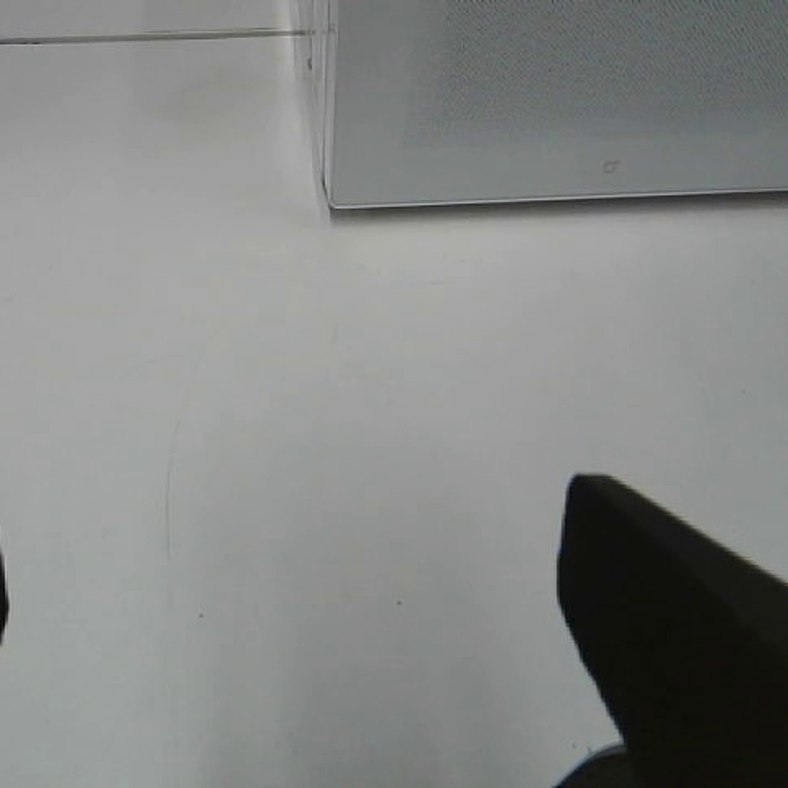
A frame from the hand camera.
Query: Along the direction of approach, how far does the faint curved scratch at 169,476 lie ahead of the tips (metres)? Leave out the unit.
Result: 0.264
Query: How far should the hand move laterally to line up with the faint curved scratch at 169,476 (metres)?
Result: 0.054 left
